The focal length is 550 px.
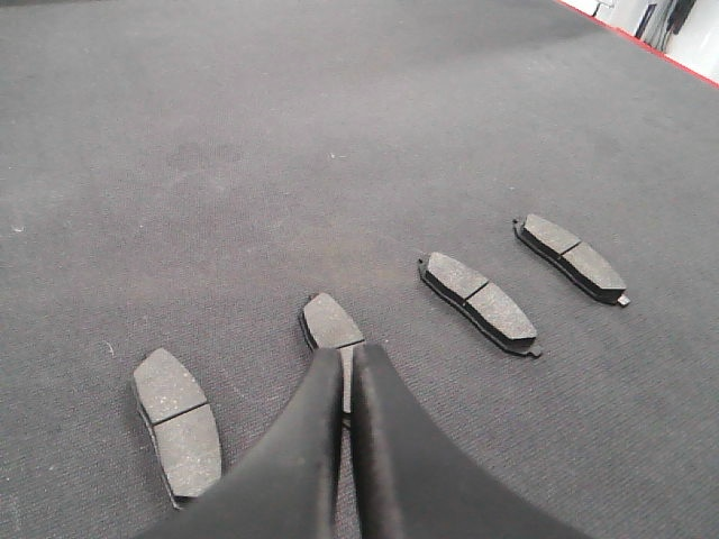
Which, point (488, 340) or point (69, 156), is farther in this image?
point (69, 156)

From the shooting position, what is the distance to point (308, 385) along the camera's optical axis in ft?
0.32

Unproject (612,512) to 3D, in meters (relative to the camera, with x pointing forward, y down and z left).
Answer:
(0.325, 0.155, -0.153)

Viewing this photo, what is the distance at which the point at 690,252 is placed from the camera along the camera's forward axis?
0.51m

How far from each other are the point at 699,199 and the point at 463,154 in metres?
0.24

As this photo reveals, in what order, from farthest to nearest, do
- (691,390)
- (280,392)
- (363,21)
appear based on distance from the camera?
(363,21) → (691,390) → (280,392)

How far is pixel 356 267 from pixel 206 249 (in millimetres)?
119

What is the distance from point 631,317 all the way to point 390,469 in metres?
0.43

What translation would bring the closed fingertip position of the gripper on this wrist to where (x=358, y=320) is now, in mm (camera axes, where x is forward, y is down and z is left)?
(283, 25, -7)

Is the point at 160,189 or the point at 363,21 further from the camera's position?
the point at 363,21

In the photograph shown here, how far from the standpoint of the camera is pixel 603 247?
0.50m

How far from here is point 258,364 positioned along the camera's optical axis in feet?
1.20

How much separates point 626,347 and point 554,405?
0.289 ft

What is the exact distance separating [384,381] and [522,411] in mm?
300

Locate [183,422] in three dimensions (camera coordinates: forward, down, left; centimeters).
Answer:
(31.7, 10.1, 9.4)

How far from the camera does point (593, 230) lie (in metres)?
0.52

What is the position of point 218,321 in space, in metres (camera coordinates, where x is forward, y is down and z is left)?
(0.387, 0.053, 0.091)

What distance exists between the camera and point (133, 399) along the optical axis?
33.7 cm

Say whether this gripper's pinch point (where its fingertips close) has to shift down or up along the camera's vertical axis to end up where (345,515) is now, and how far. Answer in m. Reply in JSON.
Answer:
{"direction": "down", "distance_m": 0.118}

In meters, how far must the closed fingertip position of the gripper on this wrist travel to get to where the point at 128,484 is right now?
0.24

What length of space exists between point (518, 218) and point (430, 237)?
0.308 feet

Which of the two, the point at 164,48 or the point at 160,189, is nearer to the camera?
the point at 160,189

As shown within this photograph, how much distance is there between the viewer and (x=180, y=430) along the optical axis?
31.4cm

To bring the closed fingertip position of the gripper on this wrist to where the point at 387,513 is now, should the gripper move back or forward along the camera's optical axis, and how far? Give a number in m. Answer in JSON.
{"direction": "back", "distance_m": 0.056}

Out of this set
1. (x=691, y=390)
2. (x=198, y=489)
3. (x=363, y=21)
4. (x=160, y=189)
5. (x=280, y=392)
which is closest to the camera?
(x=198, y=489)

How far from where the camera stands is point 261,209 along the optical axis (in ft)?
1.57

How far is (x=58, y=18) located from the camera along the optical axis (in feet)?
2.30
